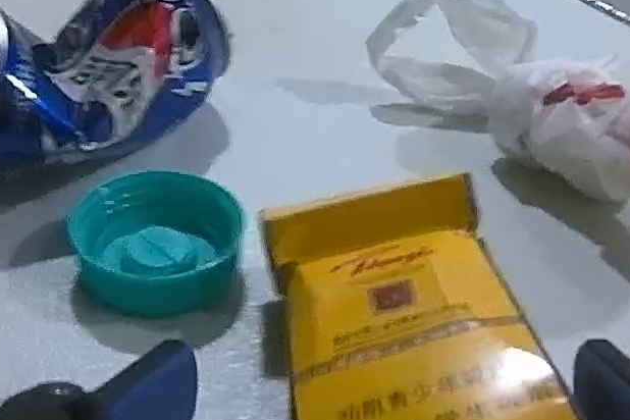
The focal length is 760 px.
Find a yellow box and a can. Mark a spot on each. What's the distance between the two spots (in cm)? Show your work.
Yellow box: at (434, 416), depth ≈ 14.1 cm
Can: at (134, 61), depth ≈ 23.2 cm
Offset in the image plane ≈ 12.2 cm
Depth offset = 23.2 - 14.1 = 9.1 cm
Total distance = sqrt(offset in the image plane^2 + depth offset^2) = sqrt(12.2^2 + 9.1^2) = 15.2 cm
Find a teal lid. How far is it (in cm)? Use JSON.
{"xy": [157, 237], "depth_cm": 21.6}
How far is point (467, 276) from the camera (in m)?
0.17
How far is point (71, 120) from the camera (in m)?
0.21
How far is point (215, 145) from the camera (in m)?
0.27
